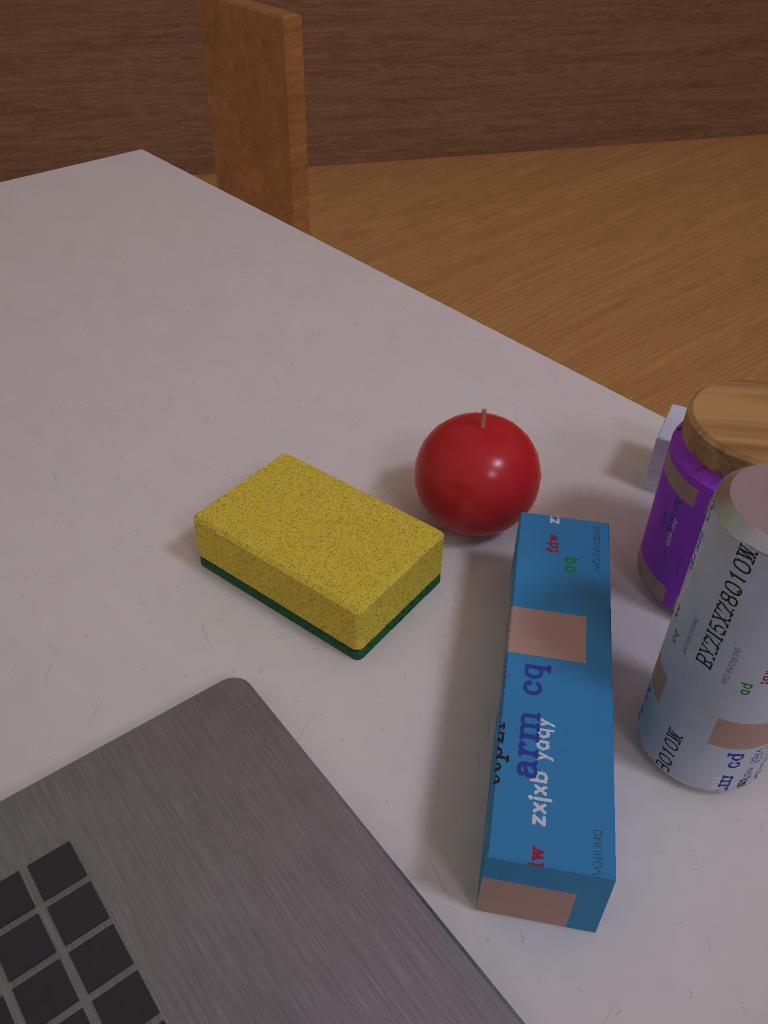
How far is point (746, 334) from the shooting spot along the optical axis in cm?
223.7

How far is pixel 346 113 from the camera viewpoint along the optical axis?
3034 millimetres

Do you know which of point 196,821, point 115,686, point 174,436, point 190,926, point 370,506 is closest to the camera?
point 190,926

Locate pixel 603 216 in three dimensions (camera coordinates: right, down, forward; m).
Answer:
(0.713, -0.960, 2.816)

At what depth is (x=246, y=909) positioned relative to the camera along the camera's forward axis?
0.996ft

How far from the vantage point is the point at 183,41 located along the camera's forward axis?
276.8 centimetres

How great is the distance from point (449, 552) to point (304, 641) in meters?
0.096

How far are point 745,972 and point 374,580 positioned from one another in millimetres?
206

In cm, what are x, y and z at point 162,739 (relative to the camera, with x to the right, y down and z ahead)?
(-9.1, 9.3, 35.6)

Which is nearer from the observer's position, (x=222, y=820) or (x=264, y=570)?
(x=222, y=820)

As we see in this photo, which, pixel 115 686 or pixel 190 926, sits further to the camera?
pixel 115 686

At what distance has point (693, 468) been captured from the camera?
383 millimetres

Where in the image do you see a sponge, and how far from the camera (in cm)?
(320,553), 40.9 cm

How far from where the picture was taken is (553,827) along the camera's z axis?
29.8 cm

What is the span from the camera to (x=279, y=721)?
36.5 centimetres

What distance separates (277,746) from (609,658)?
5.54 inches

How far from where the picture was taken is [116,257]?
0.730 meters

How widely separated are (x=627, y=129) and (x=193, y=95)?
163.4 cm
